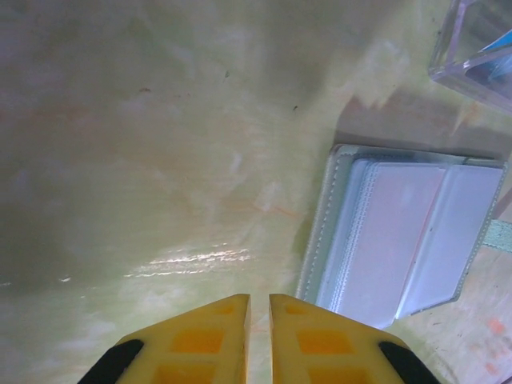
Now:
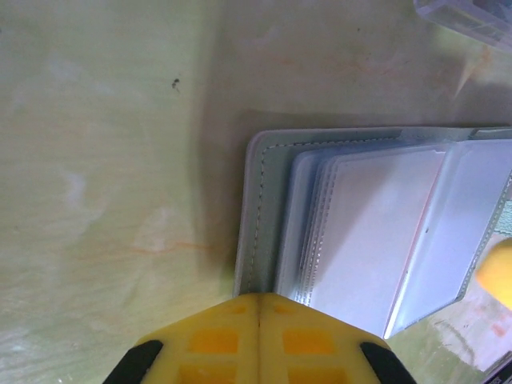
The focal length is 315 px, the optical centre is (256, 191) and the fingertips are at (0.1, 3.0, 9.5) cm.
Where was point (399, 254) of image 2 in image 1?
[409, 244]
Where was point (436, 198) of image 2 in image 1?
[438, 205]
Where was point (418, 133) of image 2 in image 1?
[427, 156]
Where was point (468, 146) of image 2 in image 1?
[461, 169]
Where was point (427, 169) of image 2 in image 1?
[432, 180]
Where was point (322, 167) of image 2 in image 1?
[368, 168]
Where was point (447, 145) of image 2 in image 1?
[447, 165]
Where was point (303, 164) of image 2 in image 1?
[358, 166]
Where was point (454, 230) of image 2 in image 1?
[450, 233]
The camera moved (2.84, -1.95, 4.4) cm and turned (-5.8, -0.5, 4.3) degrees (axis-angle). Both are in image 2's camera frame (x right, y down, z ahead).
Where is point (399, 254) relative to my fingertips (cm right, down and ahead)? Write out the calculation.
Match in image 1: (409, 244)
Lens distortion: small
Without the rotation = (409, 244) rotated by (5.8, 0.5, -4.3) degrees = (413, 200)
Disparity in y = 200 - 254 = -54 px
Pixels from centre = 200 - 191 = 9 px
Depth = (focal length × move down - pixels from centre × move ahead) / disparity = (315 × (-1.95) - 9 × 4.4) / (-54) = (-614.25 - 39.6) / (-54) = -653.85 / (-54) = 12.1 cm
Right of the camera = (x - centre x) × depth / focal length = (399 - 256) × 12.1 / 315 = 5.5 cm
Down from the camera = (y - centre y) × depth / focal length = (254 - 191) × 12.1 / 315 = 2.4 cm
Offset = (right, down, depth) - fingertips = (5.5, 2.4, 12.1) - (0.1, 3.0, 9.5) = (5.4, -0.6, 2.6) cm
Would closing now pinch that exact spot? no
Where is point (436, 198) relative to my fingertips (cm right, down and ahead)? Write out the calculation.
Match in image 1: (438, 205)
Lens distortion: small
Without the rotation = (438, 205) rotated by (5.8, 0.5, -4.3) degrees = (442, 159)
Disparity in y = 159 - 198 = -39 px
Pixels from centre = 159 - 191 = -32 px
Depth = (focal length × move down - pixels from centre × move ahead) / disparity = (315 × (-1.95) - (-32) × 4.4) / (-39) = (-614.25 - (-140.8)) / (-39) = -473.45 / (-39) = 12.1 cm
Right of the camera = (x - centre x) × depth / focal length = (436 - 256) × 12.1 / 315 = 6.9 cm
Down from the camera = (y - centre y) × depth / focal length = (198 - 191) × 12.1 / 315 = 0.3 cm
Offset = (right, down, depth) - fingertips = (6.9, 0.3, 12.1) - (0.1, 3.0, 9.5) = (6.8, -2.7, 2.6) cm
Would closing now pinch that exact spot? no
